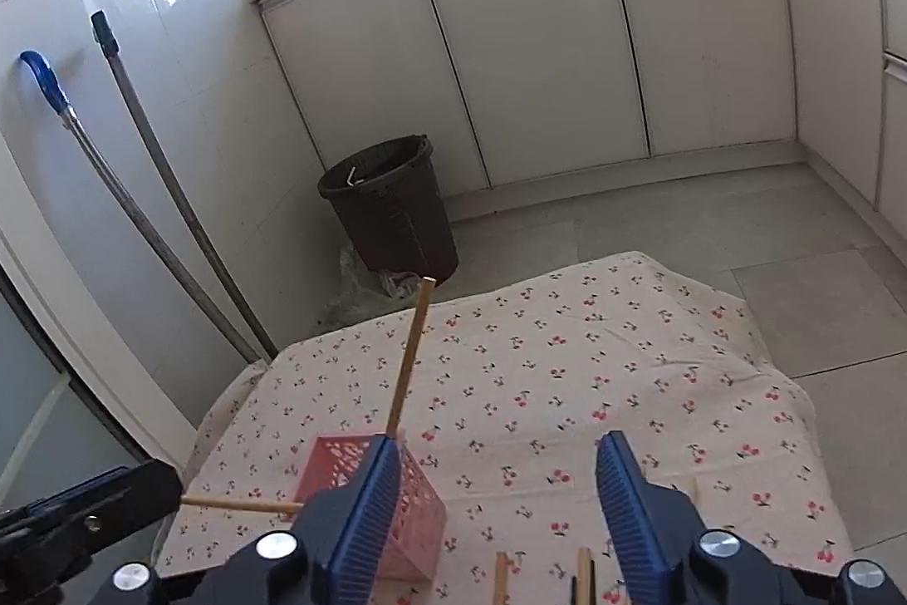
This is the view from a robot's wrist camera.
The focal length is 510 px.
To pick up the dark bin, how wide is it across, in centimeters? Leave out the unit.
21.3
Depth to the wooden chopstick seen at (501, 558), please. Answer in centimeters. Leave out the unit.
34.6
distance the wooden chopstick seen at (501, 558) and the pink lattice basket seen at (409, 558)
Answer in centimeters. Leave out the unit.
6.9
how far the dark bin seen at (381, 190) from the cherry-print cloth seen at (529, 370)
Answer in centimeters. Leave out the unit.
61.8
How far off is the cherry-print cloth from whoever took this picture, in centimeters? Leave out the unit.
48.3
